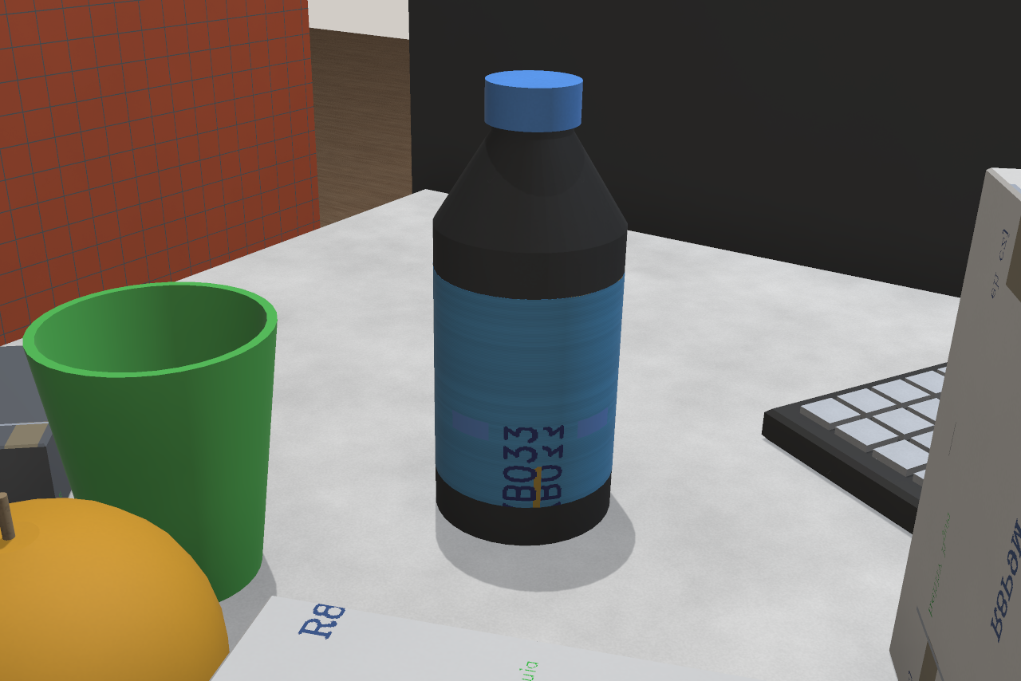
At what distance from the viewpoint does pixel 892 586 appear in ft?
1.123

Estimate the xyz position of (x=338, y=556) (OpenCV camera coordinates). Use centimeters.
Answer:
(-5.6, 7.1, 35.2)

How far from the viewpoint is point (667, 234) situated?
2.168ft

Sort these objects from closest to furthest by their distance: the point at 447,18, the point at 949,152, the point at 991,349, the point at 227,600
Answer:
the point at 991,349 < the point at 227,600 < the point at 949,152 < the point at 447,18

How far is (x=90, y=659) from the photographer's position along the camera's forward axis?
21.0cm

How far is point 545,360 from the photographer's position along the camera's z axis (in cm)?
33.2

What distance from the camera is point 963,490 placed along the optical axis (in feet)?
0.841

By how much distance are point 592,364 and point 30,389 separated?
0.208m

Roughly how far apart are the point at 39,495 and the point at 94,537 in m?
0.151

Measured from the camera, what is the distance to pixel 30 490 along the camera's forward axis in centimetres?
36.1

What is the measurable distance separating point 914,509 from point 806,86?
0.296 meters

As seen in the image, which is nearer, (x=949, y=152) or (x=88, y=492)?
(x=88, y=492)

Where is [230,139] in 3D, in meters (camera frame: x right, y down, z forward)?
(-0.195, -0.140, 0.747)

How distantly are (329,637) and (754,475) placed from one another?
255 millimetres

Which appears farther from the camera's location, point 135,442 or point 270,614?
point 135,442

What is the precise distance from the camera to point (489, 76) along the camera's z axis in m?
0.330

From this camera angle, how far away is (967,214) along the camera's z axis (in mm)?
561
